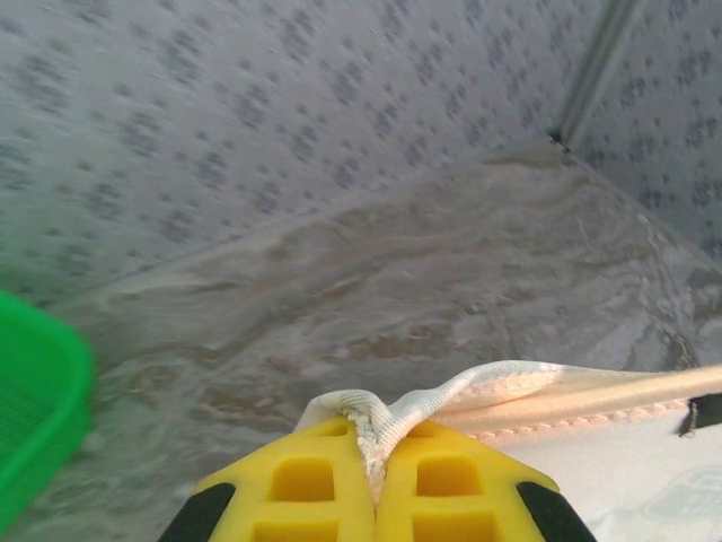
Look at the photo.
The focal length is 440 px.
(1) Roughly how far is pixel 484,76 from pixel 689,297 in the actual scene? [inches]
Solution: 15.5
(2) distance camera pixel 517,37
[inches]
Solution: 23.4
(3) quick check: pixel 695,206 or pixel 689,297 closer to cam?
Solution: pixel 689,297
